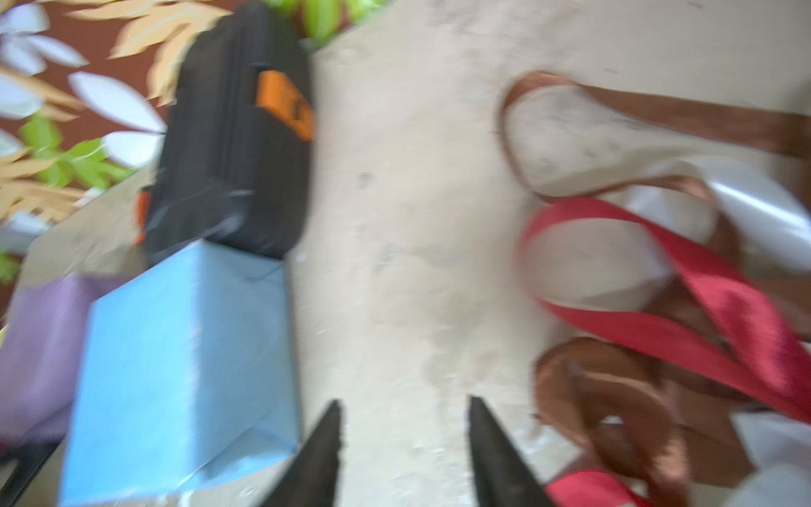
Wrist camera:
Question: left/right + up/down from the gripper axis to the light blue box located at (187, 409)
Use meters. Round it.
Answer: The gripper should go 0.12 m to the left and 0.05 m down.

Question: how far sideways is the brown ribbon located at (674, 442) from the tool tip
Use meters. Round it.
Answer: Estimate: 0.11 m to the right.

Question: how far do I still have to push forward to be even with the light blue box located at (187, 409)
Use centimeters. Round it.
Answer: Roughly 4 cm.

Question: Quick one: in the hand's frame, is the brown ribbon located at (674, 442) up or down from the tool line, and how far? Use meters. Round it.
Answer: For the arm to point straight at the brown ribbon located at (674, 442), its up/down shift in gripper coordinates is 0.03 m down.

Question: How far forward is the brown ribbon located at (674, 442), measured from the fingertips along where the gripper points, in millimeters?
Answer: 8 mm ahead.

